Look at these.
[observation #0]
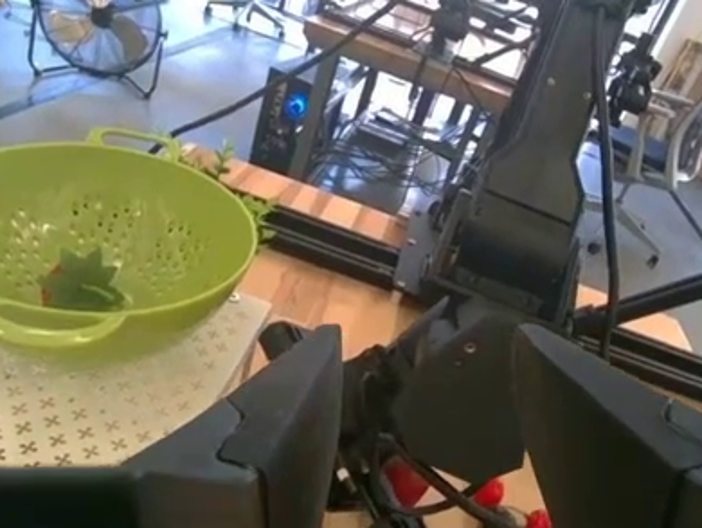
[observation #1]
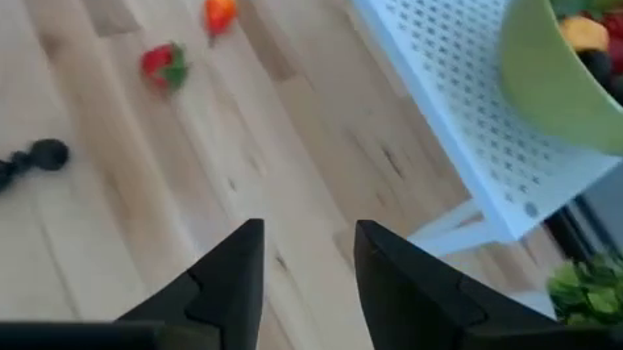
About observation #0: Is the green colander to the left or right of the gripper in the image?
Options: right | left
left
